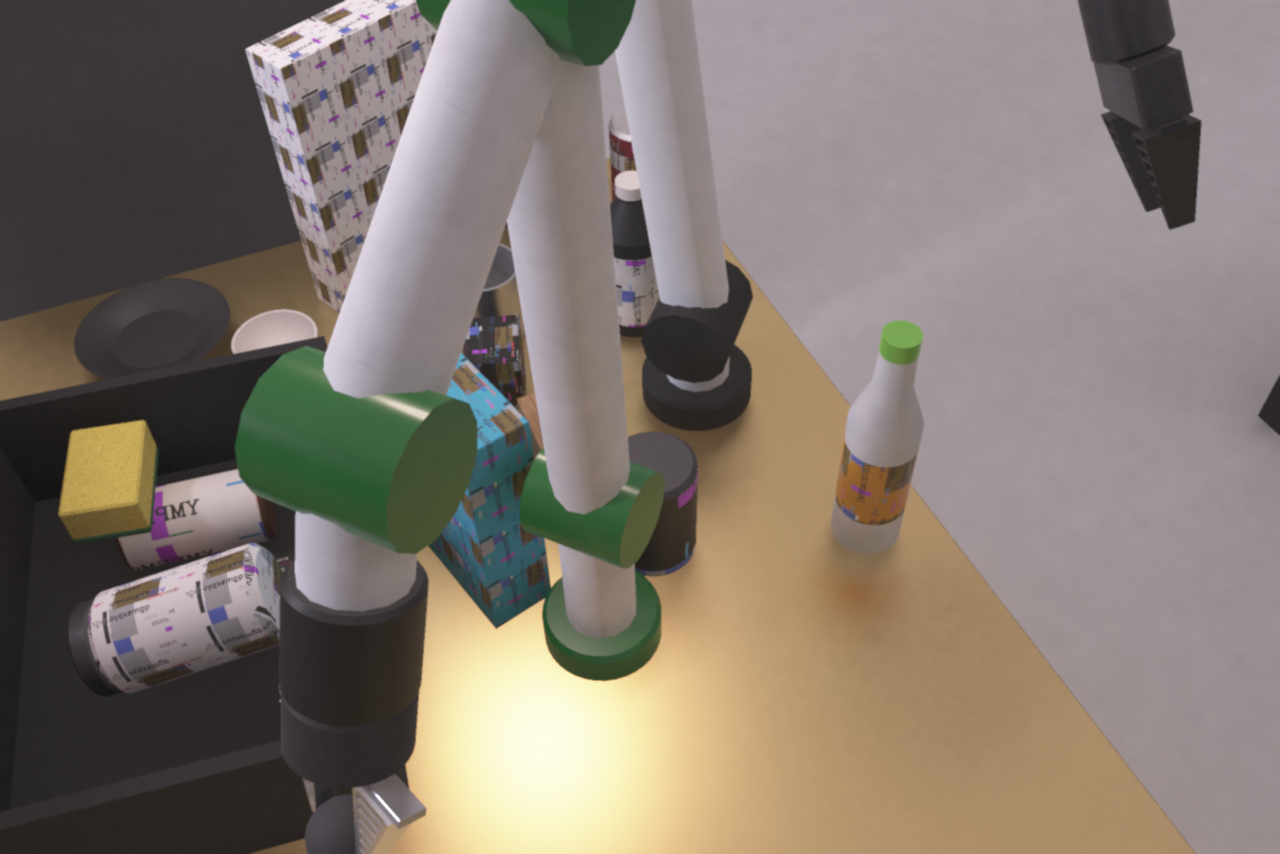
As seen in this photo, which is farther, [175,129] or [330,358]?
[175,129]

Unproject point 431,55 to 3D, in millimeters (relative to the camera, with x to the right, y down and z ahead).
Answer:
(-92, -165, 525)

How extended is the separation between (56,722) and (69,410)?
26.2 centimetres

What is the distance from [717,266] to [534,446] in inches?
8.97

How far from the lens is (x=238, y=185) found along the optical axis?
1.565 metres

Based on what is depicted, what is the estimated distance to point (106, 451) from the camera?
3.197 ft

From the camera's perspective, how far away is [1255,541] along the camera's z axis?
80.21 inches

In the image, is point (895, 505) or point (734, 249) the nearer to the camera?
point (895, 505)

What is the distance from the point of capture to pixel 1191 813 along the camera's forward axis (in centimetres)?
171.3

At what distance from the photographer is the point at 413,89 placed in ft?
3.771

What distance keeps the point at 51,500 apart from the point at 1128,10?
0.970m

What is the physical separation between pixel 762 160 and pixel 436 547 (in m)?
2.008

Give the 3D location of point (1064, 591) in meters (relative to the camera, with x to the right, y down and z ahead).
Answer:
(0.709, 0.275, 1.976)

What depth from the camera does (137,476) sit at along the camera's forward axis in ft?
3.138

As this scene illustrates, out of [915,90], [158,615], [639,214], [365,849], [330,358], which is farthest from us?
[915,90]

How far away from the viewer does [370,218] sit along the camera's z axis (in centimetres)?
119.1

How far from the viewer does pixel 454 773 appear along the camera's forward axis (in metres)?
0.893
